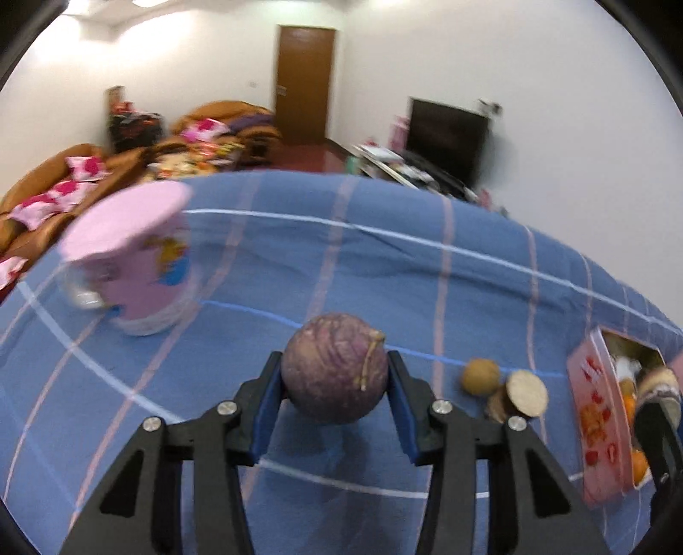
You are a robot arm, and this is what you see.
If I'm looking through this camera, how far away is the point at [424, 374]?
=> Depth: 6.0 inches.
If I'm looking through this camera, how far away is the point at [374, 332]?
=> Depth: 4.0 inches.
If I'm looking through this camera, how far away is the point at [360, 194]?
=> Depth: 8.3 inches.
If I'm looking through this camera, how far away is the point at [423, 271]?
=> Depth: 7.7 inches.
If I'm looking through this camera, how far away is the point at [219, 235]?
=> Depth: 8.7 inches.
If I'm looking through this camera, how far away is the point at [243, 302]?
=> Depth: 7.3 inches.
